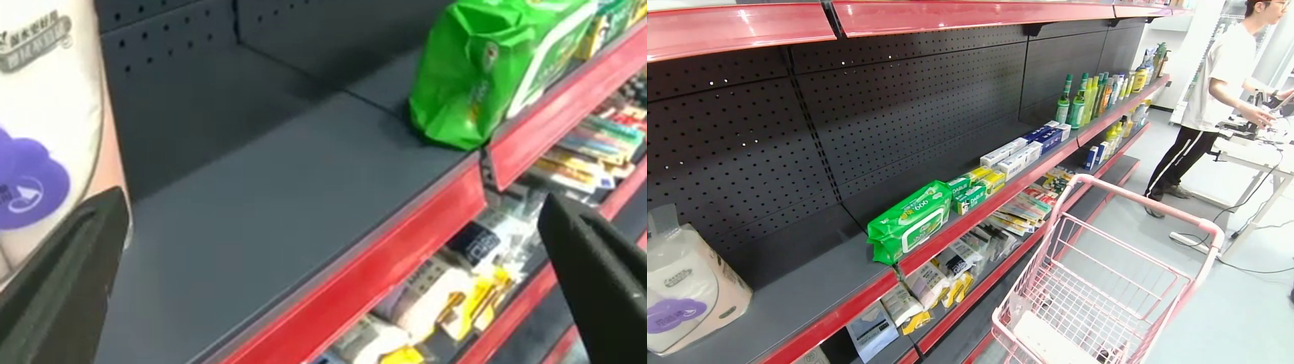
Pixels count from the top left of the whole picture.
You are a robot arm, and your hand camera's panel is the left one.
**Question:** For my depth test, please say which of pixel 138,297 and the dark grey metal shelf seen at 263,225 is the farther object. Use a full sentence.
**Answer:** Of pixel 138,297 and the dark grey metal shelf seen at 263,225, the one with the larger depth is the dark grey metal shelf seen at 263,225.

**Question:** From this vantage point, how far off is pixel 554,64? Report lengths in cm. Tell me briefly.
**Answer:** The distance from the camera to pixel 554,64 is 45.0 centimetres.

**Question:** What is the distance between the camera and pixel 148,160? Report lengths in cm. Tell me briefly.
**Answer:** Pixel 148,160 is at a depth of 43.3 centimetres.

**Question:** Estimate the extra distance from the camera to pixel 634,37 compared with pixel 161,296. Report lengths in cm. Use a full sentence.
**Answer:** Pixel 634,37 sits deeper in the scene than pixel 161,296, by 30.0 centimetres.

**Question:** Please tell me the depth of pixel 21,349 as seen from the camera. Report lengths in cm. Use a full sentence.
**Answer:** As far as I can tell, pixel 21,349 is 8.1 centimetres from the camera.

